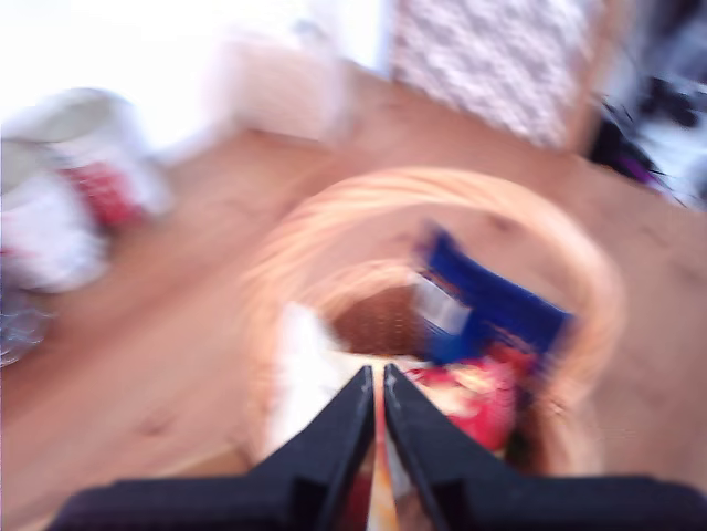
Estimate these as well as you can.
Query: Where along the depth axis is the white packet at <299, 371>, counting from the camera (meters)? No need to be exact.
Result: About 0.29 meters.
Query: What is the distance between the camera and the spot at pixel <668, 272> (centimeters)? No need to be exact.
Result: 49 centimeters, roughly.
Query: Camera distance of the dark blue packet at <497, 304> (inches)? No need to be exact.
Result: Roughly 12 inches from the viewpoint.
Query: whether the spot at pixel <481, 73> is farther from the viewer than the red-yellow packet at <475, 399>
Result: Yep
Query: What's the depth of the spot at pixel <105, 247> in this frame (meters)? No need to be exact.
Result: It's 0.54 meters away.
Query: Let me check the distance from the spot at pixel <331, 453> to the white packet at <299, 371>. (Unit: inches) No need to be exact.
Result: The distance is about 8 inches.
